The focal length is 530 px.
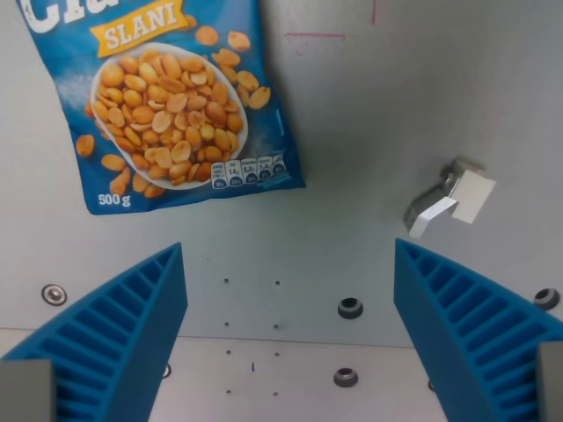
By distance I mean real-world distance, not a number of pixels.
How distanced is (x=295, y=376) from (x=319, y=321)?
0.216 ft

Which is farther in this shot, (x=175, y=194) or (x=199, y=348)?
(x=199, y=348)

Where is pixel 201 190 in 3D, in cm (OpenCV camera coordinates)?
(-5.9, -1.9, 37.4)

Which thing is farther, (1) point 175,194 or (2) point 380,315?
(2) point 380,315

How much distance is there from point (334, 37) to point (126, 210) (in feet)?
0.630

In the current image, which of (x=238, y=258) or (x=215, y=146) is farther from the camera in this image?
(x=238, y=258)

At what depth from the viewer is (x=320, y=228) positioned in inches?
16.52

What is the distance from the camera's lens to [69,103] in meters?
0.356

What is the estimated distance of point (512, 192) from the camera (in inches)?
15.82

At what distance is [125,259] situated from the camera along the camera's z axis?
437mm

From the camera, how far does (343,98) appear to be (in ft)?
1.217

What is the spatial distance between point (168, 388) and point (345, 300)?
0.188 metres

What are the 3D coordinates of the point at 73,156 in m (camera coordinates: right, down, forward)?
(-0.157, -0.045, 0.398)

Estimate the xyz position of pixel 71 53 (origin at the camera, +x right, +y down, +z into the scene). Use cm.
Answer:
(-13.1, -10.1, 33.1)

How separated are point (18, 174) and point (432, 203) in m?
0.309

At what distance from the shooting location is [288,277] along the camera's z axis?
441mm

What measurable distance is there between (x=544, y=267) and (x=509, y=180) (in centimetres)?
8.8

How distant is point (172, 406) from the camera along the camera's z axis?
50.7 cm

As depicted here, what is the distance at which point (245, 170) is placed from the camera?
0.365 m

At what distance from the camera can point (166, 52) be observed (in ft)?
1.049

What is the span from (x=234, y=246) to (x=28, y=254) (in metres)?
0.168
